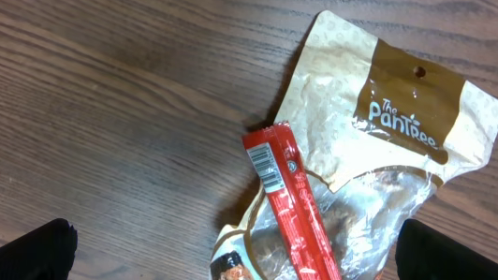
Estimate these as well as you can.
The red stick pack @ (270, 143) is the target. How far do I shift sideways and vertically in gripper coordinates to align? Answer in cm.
Go 2.7 cm right and 2.5 cm down.
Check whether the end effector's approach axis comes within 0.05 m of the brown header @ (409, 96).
no
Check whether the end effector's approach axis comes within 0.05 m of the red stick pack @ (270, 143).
yes
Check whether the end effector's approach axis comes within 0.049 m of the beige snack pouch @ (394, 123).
no
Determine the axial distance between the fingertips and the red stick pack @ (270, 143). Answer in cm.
Something like 10.7 cm.
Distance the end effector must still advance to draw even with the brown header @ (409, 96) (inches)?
Around 4.4 in to go.
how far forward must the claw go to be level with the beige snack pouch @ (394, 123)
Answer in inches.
Something like 4.1 in.
